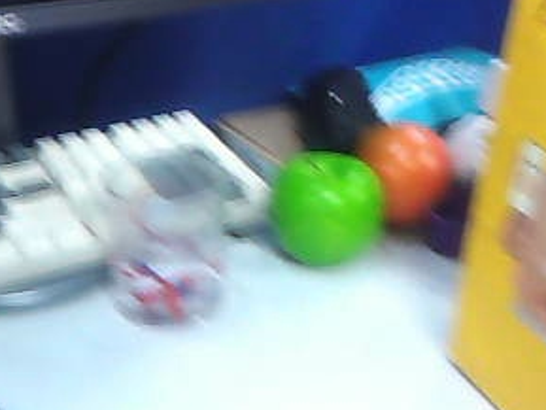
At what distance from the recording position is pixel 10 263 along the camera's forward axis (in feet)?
1.766

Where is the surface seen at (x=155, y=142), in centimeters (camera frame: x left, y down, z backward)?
(9.3, -4.9, -67.7)

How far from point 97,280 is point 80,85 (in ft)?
0.677

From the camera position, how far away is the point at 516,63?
427 mm

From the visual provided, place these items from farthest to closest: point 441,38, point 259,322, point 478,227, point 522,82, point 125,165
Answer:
point 441,38, point 125,165, point 259,322, point 478,227, point 522,82

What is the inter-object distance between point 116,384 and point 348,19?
0.487m

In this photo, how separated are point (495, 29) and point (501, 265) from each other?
0.567m

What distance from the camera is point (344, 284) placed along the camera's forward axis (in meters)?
0.593

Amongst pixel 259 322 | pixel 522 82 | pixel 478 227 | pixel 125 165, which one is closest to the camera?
pixel 522 82

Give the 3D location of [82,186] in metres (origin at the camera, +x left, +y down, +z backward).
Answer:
(0.138, -0.014, -0.614)

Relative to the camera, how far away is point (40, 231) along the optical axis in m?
0.566

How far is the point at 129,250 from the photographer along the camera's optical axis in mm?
523

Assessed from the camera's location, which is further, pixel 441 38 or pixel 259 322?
pixel 441 38

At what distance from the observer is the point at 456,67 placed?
80.8 centimetres

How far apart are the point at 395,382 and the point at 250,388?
0.275 ft

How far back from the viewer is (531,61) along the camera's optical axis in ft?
1.367

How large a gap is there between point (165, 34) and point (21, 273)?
0.921 ft

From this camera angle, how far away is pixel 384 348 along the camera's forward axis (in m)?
0.524

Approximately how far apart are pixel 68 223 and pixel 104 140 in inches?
4.55

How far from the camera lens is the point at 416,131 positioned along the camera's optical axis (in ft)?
2.136

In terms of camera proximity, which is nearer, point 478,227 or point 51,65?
point 478,227

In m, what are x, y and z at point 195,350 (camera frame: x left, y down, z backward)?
(0.047, 0.088, -0.514)

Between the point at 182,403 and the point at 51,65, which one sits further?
the point at 51,65
